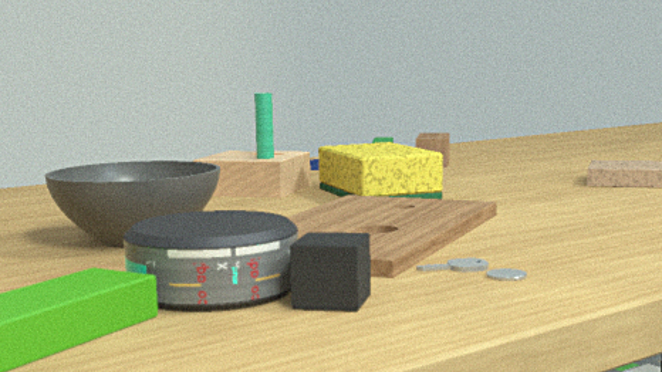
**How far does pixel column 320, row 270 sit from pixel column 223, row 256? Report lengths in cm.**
Around 4.4 cm

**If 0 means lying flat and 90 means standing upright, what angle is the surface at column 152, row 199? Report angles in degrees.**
Around 68 degrees

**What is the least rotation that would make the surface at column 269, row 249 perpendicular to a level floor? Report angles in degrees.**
Around 1 degree

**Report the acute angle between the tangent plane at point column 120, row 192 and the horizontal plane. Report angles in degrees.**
Around 77 degrees

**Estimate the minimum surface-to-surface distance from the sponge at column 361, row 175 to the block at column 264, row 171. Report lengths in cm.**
Around 1.6 cm

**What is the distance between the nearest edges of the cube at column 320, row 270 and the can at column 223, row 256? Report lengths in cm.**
Around 0.6 cm

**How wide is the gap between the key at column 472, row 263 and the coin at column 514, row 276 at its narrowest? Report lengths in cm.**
Around 0.7 cm

